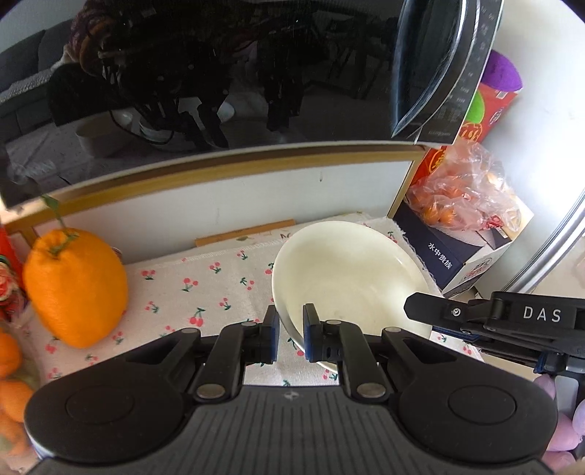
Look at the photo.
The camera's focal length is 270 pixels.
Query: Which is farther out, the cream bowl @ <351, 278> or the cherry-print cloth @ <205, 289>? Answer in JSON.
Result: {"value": "cherry-print cloth"}
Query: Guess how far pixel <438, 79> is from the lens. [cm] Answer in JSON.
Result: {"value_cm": 15.5}
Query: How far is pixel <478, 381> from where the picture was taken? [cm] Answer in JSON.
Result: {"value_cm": 5.5}
